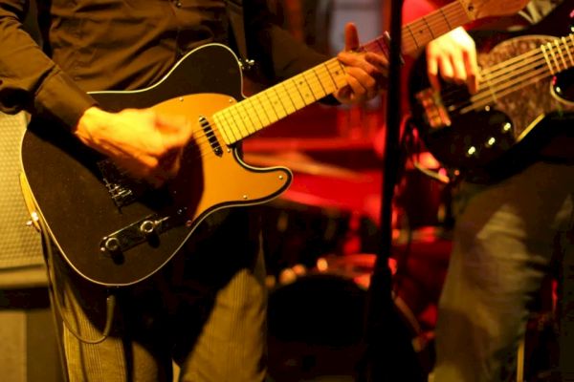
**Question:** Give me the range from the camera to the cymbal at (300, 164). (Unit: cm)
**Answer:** That's 351.9 cm.

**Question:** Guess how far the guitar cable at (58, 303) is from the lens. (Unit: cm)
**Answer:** It's about 181.3 cm away.

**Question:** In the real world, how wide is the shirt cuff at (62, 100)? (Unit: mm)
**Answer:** Roughly 68 mm.

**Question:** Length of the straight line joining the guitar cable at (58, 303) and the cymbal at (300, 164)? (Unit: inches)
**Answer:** They're about 70.2 in apart.

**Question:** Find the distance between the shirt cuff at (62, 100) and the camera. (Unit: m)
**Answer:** About 1.673 m from the camera.

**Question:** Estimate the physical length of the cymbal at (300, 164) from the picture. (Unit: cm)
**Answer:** close to 40.3 cm

